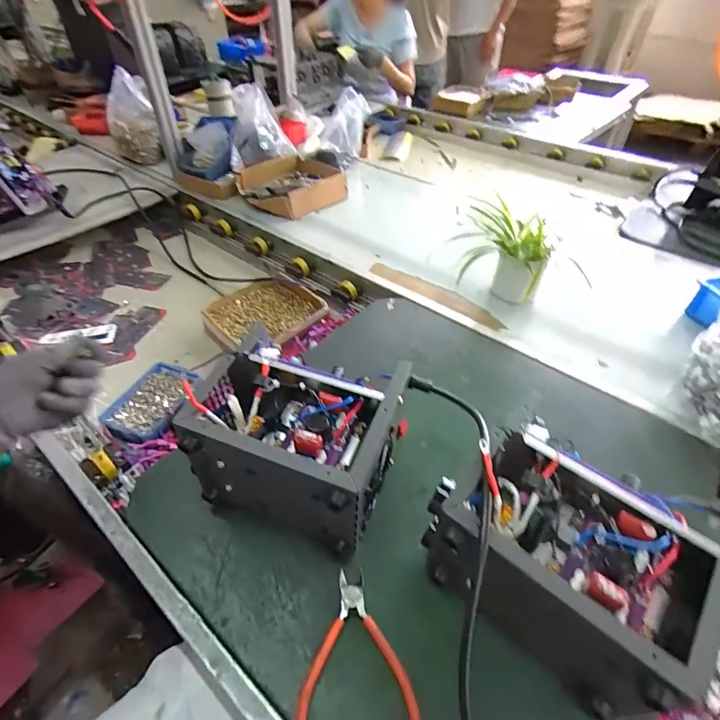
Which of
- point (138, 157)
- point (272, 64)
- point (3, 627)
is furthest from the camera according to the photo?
point (272, 64)

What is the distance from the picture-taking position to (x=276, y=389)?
0.48 meters

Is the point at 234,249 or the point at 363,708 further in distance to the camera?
the point at 234,249

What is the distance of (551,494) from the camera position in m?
0.39

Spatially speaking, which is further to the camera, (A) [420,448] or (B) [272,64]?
(B) [272,64]

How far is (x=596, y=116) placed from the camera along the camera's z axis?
5.790 feet

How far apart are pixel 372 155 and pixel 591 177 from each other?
860 millimetres

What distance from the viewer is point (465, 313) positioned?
81.6 centimetres

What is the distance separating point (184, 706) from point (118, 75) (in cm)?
183.0

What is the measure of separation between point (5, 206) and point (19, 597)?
920mm

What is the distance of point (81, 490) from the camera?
544mm

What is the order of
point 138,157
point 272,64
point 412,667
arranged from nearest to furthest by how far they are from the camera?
point 412,667 → point 138,157 → point 272,64

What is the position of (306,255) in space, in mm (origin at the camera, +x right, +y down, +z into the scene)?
(-130, -251, 1006)

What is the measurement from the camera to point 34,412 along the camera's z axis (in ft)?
1.38

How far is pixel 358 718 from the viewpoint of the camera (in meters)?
0.39

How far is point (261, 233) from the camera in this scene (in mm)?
1085

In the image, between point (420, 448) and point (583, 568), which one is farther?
point (420, 448)

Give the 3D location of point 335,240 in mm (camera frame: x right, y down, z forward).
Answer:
(-60, -296, 1031)

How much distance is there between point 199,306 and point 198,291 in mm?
54

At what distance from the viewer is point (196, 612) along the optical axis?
0.45m

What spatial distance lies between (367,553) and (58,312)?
0.86 meters

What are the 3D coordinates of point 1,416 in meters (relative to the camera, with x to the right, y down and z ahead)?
(-0.345, 0.055, 0.402)

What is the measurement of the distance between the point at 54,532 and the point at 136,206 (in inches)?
34.58
